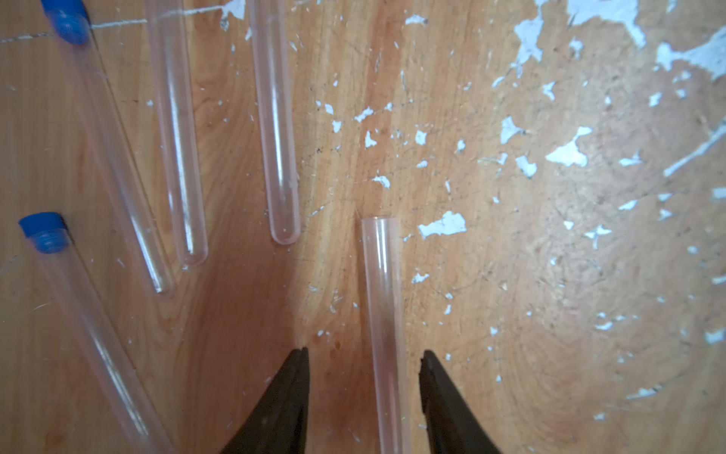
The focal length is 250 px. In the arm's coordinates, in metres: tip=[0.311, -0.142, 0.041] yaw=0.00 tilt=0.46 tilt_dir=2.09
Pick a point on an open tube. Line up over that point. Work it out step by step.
Open tube: pixel (382, 294)
Going straight down, the gripper lands at: (381, 328)
Error right in the image ≈ 0.000 m
Error up in the image ≈ 0.016 m
Image right, in the arm's axes = (cos(yaw), sin(yaw)) = (cos(0.00), sin(0.00)) = (1.000, 0.000)
Image up, in the arm's axes = (-sin(yaw), cos(yaw)) = (0.000, 1.000)
Move = error right · image right + error up · image up = 0.000 · (1.000, 0.000) + 0.016 · (0.000, 1.000) = (0.000, 0.016) m
Goal = tip + move = (0.311, -0.142) + (0.000, 0.016) = (0.311, -0.126) m
Distance to move = √(0.000² + 0.016²) = 0.016 m
Lined up to begin with (within 0.02 m)? 0.016 < 0.02, so yes
